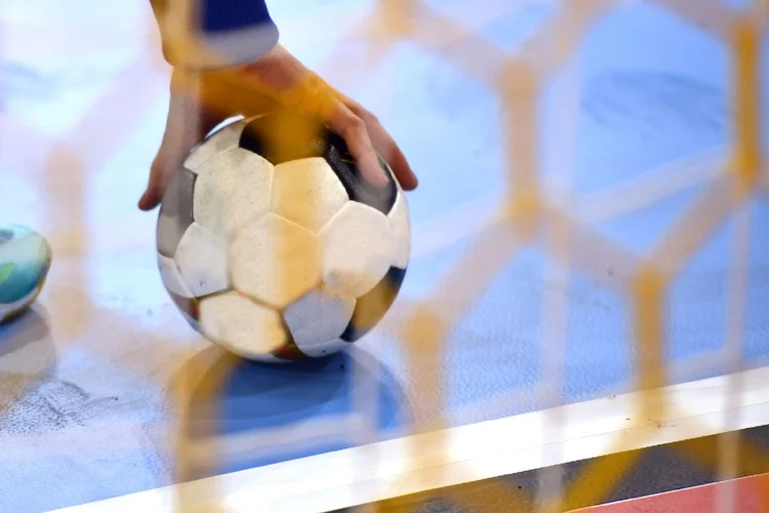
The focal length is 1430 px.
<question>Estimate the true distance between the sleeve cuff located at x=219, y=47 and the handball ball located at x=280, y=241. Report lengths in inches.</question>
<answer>6.3 in</answer>
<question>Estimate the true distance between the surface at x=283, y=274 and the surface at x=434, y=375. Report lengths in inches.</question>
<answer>6.0 in</answer>
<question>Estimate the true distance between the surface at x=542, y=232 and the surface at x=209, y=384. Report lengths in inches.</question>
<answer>14.8 in</answer>
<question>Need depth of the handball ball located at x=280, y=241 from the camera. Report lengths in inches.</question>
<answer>40.0 in</answer>
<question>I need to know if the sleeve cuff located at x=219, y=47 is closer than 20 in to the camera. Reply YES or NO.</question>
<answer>NO</answer>
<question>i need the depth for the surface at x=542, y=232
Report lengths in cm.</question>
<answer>130.4 cm</answer>
